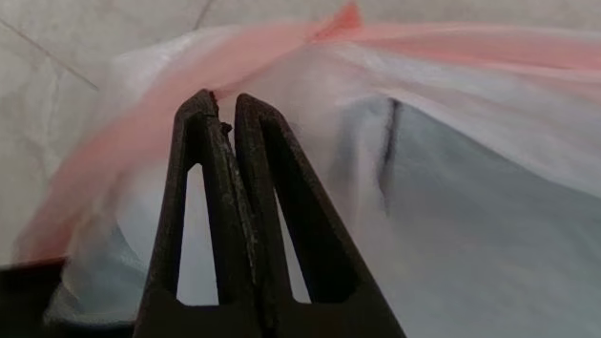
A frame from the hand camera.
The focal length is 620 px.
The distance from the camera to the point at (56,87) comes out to 49.0 cm.
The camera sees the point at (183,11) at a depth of 44.8 cm.
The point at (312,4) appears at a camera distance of 42.3 cm.
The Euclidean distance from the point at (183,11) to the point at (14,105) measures 18.5 cm.
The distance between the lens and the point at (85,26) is 47.2 cm.
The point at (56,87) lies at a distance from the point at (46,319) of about 36.9 cm.
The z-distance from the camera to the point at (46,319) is 16.5 cm.
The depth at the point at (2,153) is 52.1 cm.
